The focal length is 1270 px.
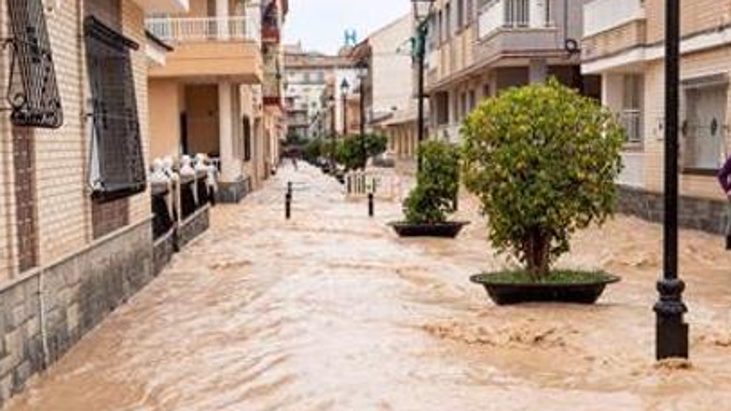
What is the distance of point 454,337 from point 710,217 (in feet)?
33.9

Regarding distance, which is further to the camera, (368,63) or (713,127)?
(368,63)

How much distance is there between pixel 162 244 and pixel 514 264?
15.4 feet

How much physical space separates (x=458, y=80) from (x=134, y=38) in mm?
23728

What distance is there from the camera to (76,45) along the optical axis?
10.9 metres

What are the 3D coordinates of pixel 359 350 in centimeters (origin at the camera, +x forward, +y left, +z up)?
(965, 5, -111)

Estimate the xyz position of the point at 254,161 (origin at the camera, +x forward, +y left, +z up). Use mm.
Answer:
(44693, 3918, 1553)

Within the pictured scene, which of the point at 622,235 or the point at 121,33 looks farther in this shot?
the point at 622,235

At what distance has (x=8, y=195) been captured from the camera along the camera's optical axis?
313 inches

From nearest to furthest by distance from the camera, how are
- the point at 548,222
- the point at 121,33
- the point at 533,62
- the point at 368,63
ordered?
the point at 548,222 < the point at 121,33 < the point at 533,62 < the point at 368,63

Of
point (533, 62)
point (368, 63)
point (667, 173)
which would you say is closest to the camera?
point (667, 173)

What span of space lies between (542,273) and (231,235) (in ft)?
36.1

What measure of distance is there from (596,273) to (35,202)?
18.2 ft

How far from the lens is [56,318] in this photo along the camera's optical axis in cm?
933

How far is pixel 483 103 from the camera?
1228cm

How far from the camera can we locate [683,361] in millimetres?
8621

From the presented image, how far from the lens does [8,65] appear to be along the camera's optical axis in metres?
8.12

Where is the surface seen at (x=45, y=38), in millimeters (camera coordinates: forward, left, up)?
(9217, 2342, 1222)

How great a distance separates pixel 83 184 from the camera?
10.9m

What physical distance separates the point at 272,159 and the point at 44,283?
2174 inches

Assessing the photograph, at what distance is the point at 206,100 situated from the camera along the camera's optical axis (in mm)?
35283

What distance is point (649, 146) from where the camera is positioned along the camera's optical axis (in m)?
23.1
